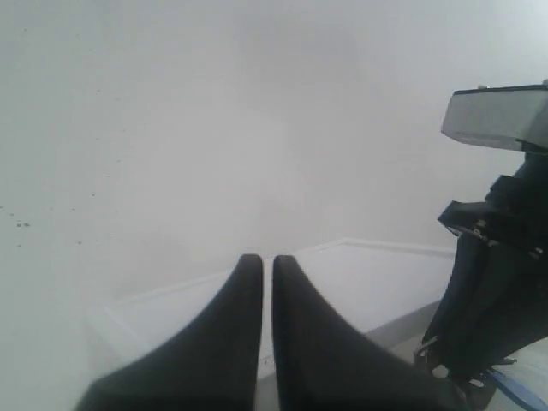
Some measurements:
Taking depth into account, the point at 535,73 and the point at 255,108 are 30.2 inches apart.
Looking through the camera, the point at 255,108 is about 27.4 inches away.
The point at 431,268 has a depth from the camera of 18.1 inches.
The distance between the lens and the point at 535,73 is 40.9 inches.
